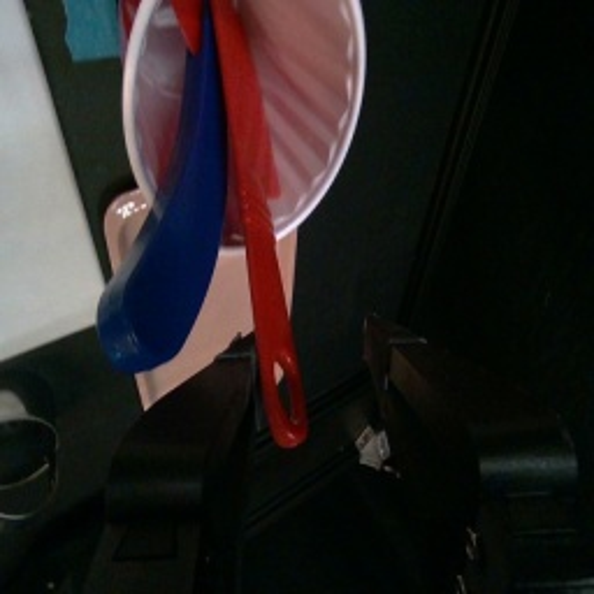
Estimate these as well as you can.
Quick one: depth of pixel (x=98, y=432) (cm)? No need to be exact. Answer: around 35 centimetres
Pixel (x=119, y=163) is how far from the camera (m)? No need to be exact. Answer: around 0.25 metres
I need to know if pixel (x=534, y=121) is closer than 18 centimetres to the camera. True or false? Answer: false
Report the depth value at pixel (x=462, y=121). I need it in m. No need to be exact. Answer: around 0.45 metres
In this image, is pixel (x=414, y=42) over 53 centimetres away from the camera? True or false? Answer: false
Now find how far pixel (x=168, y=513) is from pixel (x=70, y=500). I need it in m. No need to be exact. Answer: around 0.39 metres
